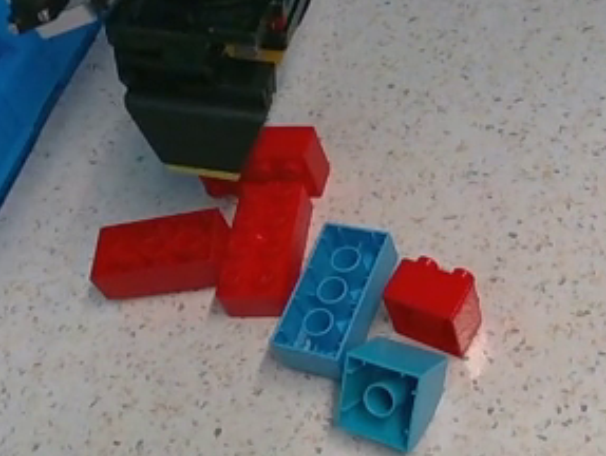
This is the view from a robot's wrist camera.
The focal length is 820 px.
does the point at (222, 39) sit further than 60 centimeters away from the lens
True or false?
False.
does the point at (469, 224) sit further than 80 centimeters away from the lens
True or false?
False.
does the point at (11, 188) sit further than 70 centimeters away from the lens
True or false?
False.
does the point at (159, 450) sit further than 20 centimeters away from the lens
True or false?
True.
does the point at (248, 55) sit further than 58 centimeters away from the lens
True or false?
False.
does the point at (357, 28) sit further than 37 centimeters away from the lens
True or false?
True.
How far is the point at (539, 313) from me, looking through this camera (centimeters)?
Around 33.7 centimeters.
